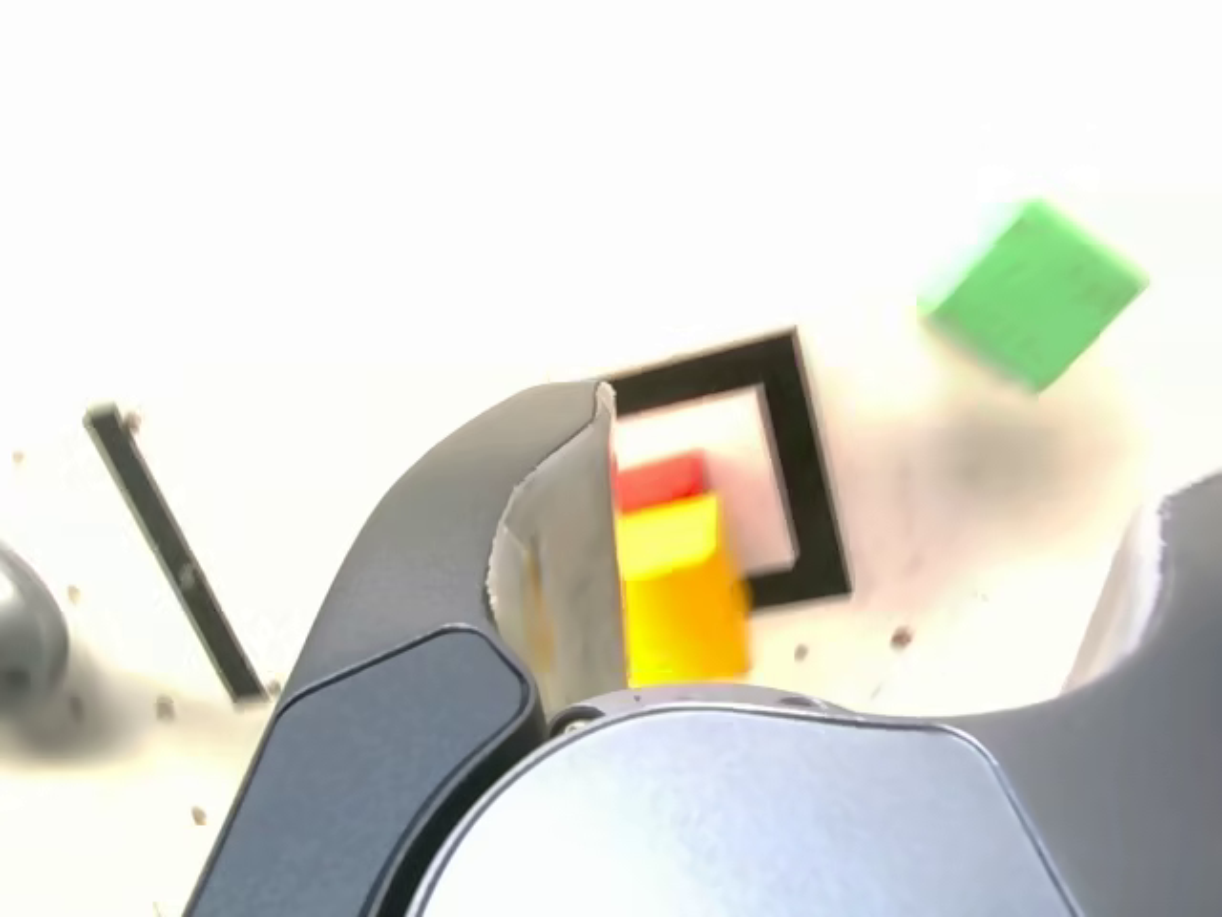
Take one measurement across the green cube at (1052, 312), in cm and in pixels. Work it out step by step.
Actual size ~ 3.9 cm
Edges: (987, 250), (1088, 346)
Size in the image = sqrt((1088 - 987)**2 + (346 - 250)**2) = 139 px
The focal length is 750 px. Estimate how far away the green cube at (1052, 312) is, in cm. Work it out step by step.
Depth = focal length * actual size / size in the image = 750 * 3.9 / 139 = 21.0 cm
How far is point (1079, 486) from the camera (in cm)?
25.6
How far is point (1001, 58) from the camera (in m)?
0.22
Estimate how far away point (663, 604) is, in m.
0.23
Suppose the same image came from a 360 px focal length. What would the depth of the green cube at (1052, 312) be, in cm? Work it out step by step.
Depth = focal length * actual size / size in the image = 360 * 3.9 / 139 = 10.1 cm
